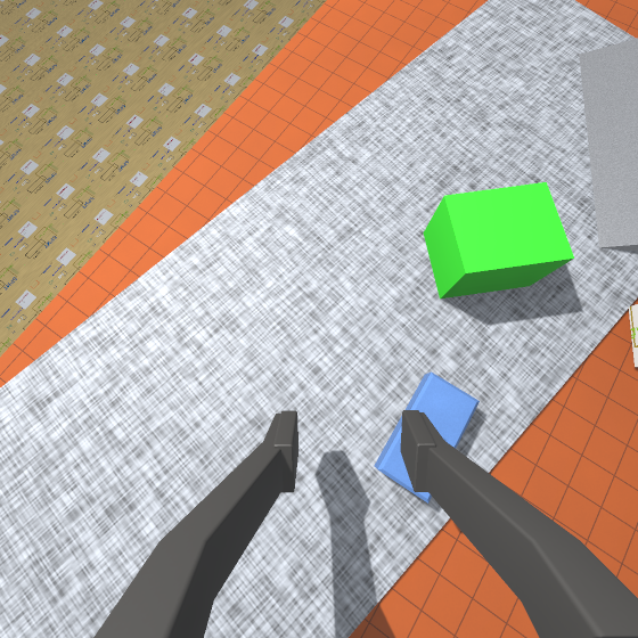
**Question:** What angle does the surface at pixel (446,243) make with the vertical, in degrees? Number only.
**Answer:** 0

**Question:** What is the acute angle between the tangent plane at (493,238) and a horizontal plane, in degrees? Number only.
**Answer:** 0

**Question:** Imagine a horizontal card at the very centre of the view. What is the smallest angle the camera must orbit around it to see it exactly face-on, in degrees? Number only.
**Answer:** 15

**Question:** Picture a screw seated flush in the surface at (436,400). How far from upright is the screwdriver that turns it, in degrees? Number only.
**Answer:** 0

